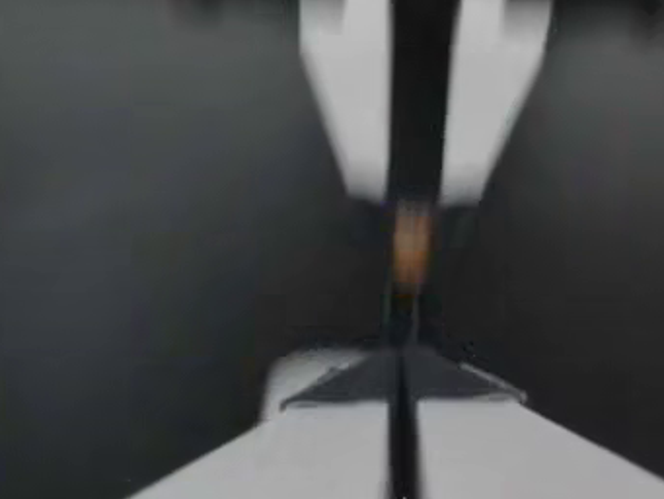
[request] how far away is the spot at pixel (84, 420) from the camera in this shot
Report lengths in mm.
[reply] 469 millimetres
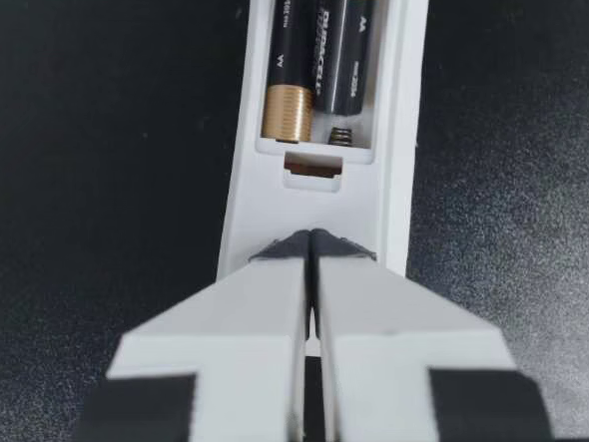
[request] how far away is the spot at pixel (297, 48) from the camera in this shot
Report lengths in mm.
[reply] 195 millimetres
